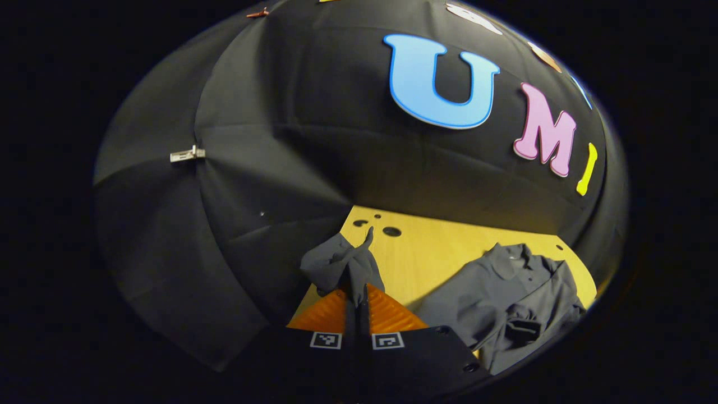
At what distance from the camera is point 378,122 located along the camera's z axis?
40.0 centimetres

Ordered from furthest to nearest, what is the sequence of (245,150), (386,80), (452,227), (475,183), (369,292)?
1. (452,227)
2. (475,183)
3. (245,150)
4. (386,80)
5. (369,292)

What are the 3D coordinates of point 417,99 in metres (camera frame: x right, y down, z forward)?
(0.138, -0.288, 0.338)

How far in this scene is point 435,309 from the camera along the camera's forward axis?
24.1 cm

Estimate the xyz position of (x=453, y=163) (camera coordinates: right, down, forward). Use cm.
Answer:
(26.2, -13.5, 43.9)

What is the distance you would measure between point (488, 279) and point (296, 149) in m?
0.640

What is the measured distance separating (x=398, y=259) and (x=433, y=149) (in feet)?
1.080

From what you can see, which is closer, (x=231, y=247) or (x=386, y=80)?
(x=386, y=80)

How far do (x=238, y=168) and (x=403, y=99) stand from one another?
1.548 feet

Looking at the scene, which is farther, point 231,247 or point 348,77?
point 231,247

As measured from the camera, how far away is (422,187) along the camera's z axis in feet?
1.688

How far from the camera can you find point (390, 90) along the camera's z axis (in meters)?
0.336

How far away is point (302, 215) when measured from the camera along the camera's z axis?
55.3cm

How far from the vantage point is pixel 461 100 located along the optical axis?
0.322 meters

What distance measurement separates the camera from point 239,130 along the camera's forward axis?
1.220 feet

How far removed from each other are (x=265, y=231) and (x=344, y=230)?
0.839 ft

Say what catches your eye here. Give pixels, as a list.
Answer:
- shirt (505,297)
- metal clip (188,154)

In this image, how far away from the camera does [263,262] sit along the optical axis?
1.650 feet
